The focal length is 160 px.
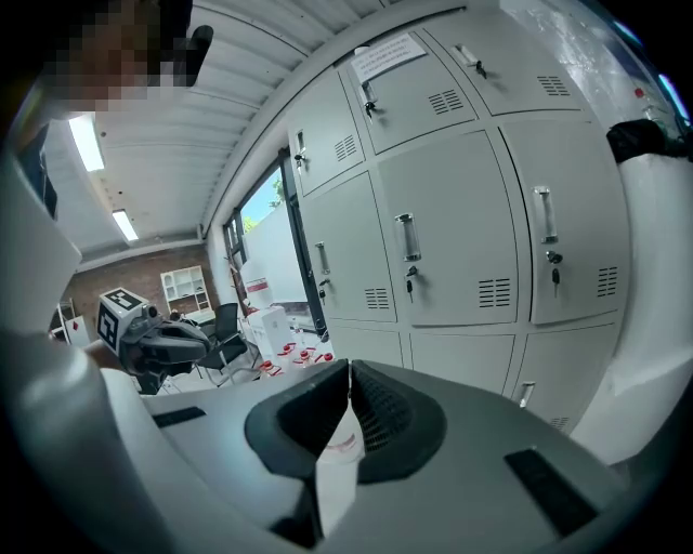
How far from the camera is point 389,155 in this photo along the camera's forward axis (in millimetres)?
360

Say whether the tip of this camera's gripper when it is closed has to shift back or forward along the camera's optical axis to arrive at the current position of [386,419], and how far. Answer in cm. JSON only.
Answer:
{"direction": "back", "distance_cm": 3.6}

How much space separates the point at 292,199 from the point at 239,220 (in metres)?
2.02

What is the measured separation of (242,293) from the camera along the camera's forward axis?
3448mm

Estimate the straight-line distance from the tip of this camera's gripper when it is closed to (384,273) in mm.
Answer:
361

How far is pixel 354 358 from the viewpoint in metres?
0.59

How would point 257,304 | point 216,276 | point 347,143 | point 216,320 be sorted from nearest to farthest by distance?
point 347,143
point 257,304
point 216,320
point 216,276

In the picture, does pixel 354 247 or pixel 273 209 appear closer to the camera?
pixel 354 247

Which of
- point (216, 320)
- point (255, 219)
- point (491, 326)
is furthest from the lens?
point (255, 219)

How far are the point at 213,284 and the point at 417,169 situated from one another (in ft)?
17.87

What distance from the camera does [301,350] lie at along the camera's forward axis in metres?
1.45

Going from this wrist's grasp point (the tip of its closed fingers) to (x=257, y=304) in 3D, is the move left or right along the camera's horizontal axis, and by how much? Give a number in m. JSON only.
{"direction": "left", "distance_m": 0.964}

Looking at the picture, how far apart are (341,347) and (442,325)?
392 millimetres

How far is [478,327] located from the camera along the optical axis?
329 mm

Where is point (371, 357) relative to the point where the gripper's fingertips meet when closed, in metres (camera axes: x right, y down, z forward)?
(0.085, 0.228, 0.433)

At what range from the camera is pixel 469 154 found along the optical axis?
258 mm

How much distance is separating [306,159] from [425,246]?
520 mm

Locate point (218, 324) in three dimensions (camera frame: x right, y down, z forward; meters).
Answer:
(-1.853, 0.644, 1.879)

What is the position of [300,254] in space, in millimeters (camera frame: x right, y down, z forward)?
(-573, -273, 1829)

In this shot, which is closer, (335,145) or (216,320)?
(335,145)

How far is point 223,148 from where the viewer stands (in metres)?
1.58

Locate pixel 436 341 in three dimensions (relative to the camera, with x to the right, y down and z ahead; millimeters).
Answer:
(237, 172, 397)

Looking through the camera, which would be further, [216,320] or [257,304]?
[216,320]

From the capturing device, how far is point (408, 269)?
388mm

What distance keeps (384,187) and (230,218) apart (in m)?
4.21

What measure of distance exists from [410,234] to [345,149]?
0.33 meters

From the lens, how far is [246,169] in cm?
181.0
